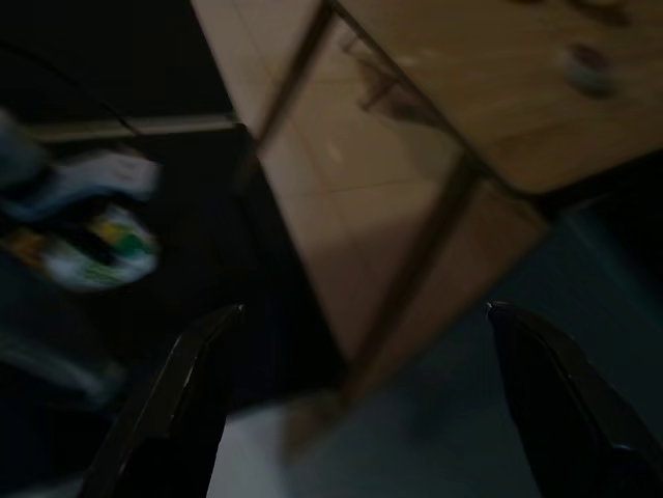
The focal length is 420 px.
(1) So how far away from us is the point at (586, 362) in this picture?
1) 0.081 m
2) 0.042 m
Solution: 1
(2) In three-dimensional space, how far apart are the point at (581, 407) and the point at (586, 362), in m?
Solution: 0.012 m
(3) Please tell me the depth of the point at (127, 467) as seen from the camera.
1) 0.029 m
2) 0.136 m
3) 0.063 m
Solution: 3
(4) What's the distance between the point at (328, 315) and the point at (252, 410)?
1) 0.489 m
2) 0.277 m
3) 0.157 m
Solution: 2
(5) How far is the point at (252, 410) from me, looking through this camera?
1) 0.218 m
2) 0.438 m
3) 0.878 m
Solution: 3
(6) Give the depth of the point at (490, 319) relative to the camera.
1) 0.066 m
2) 0.107 m
3) 0.041 m
4) 0.172 m
Solution: 2
(7) the depth at the point at (581, 407)?
1) 0.112 m
2) 0.072 m
Solution: 2
